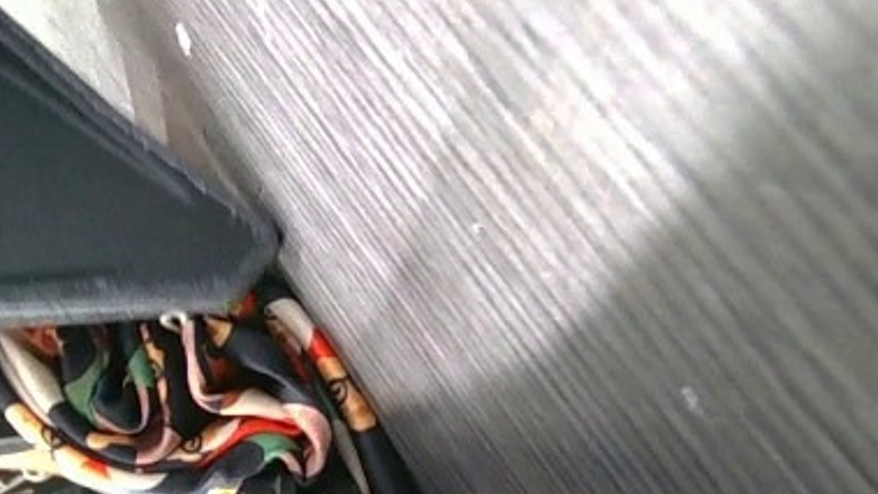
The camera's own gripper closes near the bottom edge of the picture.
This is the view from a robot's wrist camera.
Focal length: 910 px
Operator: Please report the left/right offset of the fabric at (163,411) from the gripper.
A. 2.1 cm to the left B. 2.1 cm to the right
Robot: A. 2.1 cm to the left
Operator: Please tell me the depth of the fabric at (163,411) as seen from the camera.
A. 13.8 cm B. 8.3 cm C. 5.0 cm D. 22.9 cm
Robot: A. 13.8 cm
